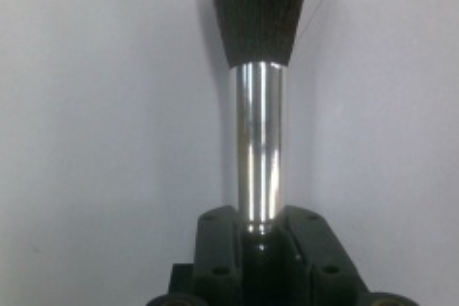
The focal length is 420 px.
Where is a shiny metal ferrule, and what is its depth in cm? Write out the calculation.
Location: (258, 76)
Edge pixels: (259, 62), (259, 233)
Apparent size = 233 - 62 = 171 px
Real size ~ 3.4 cm
Depth = focal length * real size / apparent size = 420 * 3.4 / 171 = 8.4 cm
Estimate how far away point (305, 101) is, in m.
0.11
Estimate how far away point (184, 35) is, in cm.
11.4
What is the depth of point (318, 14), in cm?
11.2
